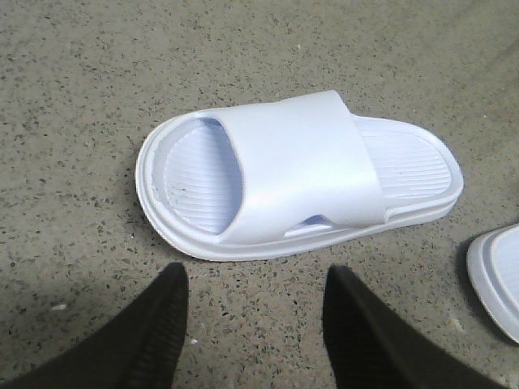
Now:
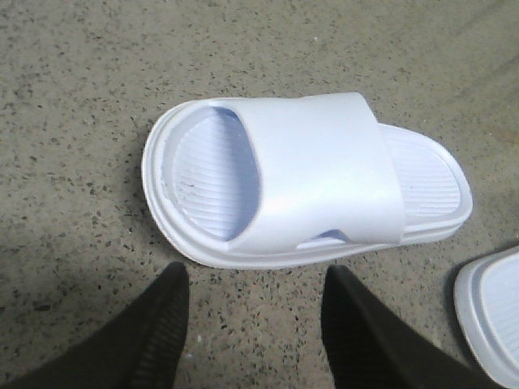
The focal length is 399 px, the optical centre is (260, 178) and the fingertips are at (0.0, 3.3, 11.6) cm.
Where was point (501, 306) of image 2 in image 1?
[513, 273]
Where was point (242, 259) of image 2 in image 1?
[235, 250]
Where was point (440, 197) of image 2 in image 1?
[430, 179]
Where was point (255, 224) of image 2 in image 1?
[240, 216]
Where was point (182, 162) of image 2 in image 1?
[173, 169]
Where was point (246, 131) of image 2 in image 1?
[228, 136]
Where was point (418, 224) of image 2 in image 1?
[408, 206]
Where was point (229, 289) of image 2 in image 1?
[227, 280]
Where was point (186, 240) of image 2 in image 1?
[180, 236]
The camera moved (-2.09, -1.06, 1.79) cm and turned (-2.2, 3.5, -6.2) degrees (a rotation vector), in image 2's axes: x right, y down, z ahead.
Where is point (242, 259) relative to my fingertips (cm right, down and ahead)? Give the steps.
Match in image 1: (235, 250)
Lens distortion: small
Corrected for the turn = (235, 250) rotated by (2.2, -3.5, 6.2) degrees = (204, 230)
Parallax in x = 204 - 242 = -38 px
Pixels from centre = 204 - 260 = -56 px
Depth = (focal length · move right - pixels from centre · move ahead) / parallax = (399 · (-2.09) - (-56) · 1.79) / (-38) = (-833.91 - (-100.24)) / (-38) = -733.67 / (-38) = 19.3 cm
Right of the camera = (x - centre x) · depth / focal length = (242 - 260) · 19.3 / 399 = -0.9 cm
Down from the camera = (y - centre y) · depth / focal length = (259 - 178) · 19.3 / 399 = 3.9 cm
From the fingertips = (right, down, depth) - fingertips = (-0.9, 3.9, 19.3) - (0.0, 3.3, 11.6) = (-0.9, 0.6, 7.7) cm
Is that point where the fingertips would close? no
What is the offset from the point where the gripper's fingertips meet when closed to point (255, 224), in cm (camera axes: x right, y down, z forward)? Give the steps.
Match in image 1: (240, 216)
Lens distortion: small
Corrected for the turn = (240, 216) rotated by (2.2, -3.5, 6.2) degrees = (212, 197)
Parallax in x = 212 - 255 = -43 px
Pixels from centre = 212 - 260 = -48 px
Depth = (focal length · move right - pixels from centre · move ahead) / parallax = (399 · (-2.09) - (-48) · 1.79) / (-43) = (-833.91 - (-85.92)) / (-43) = -747.99 / (-43) = 17.4 cm
Right of the camera = (x - centre x) · depth / focal length = (255 - 260) · 17.4 / 399 = -0.2 cm
Down from the camera = (y - centre y) · depth / focal length = (224 - 178) · 17.4 / 399 = 2.0 cm
From the fingertips = (right, down, depth) - fingertips = (-0.2, 2.0, 17.4) - (0.0, 3.3, 11.6) = (-0.2, -1.3, 5.8) cm
Is that point where the fingertips would close? no
